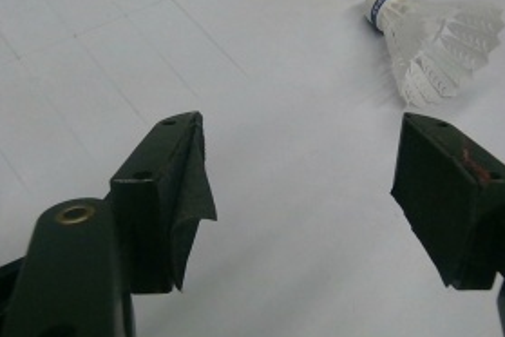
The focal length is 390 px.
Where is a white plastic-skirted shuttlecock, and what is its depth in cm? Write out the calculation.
Location: (440, 35)
Opposite edges: (418, 106), (437, 2)
Size in the image = √((437 − 418)² + (106 − 2)²) = 106 px
True size ≈ 5.8 cm
Distance = focal length × true size ÷ size in the image = 390 × 5.8 ÷ 106 = 21.3 cm
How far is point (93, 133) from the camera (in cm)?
18.7
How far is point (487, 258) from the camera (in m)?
0.08
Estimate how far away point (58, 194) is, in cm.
17.0
